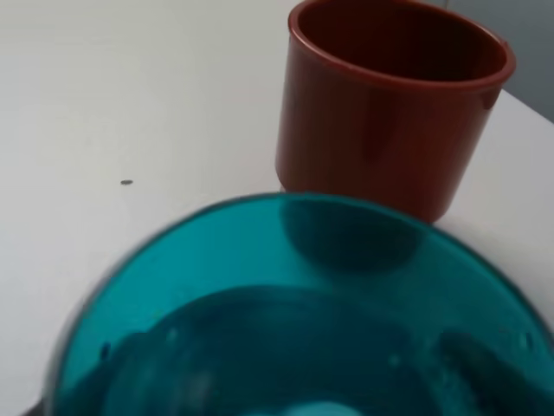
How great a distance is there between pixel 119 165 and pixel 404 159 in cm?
13.9

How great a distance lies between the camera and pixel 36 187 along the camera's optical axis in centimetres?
23.4

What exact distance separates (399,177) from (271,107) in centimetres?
14.1

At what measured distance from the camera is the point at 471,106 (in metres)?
0.170

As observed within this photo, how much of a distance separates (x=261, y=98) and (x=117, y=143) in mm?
94

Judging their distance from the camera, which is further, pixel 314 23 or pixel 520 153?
pixel 520 153

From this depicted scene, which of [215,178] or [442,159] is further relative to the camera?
[215,178]

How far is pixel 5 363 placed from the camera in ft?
0.563

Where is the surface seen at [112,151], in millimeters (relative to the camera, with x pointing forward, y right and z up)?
(260, -82, 28)

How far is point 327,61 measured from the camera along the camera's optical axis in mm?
165

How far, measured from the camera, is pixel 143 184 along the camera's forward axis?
0.245 m

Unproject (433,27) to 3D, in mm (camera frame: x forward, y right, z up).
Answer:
(219, 63, 75)

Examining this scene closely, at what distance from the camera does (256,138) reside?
11.19 inches

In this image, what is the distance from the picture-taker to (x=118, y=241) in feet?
0.710

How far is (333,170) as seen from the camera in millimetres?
191

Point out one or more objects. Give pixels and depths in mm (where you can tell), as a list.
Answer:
- red cup (389,113): 167 mm
- teal cup (294,329)

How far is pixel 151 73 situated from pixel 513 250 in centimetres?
22.7

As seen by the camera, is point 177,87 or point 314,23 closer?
point 314,23
